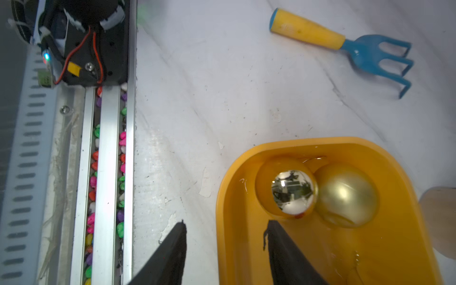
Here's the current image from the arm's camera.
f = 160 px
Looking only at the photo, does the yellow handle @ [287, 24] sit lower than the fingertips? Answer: no
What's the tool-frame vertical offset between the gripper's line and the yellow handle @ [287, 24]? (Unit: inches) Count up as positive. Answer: 4.8
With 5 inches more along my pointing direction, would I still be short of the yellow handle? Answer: yes
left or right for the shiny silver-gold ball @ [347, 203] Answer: right
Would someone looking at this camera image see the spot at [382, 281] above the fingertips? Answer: no
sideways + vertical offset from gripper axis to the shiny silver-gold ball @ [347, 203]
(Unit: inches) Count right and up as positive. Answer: 4.3, -0.9
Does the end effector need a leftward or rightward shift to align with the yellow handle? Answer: right
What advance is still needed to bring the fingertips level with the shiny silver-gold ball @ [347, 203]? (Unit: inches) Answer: 1.7
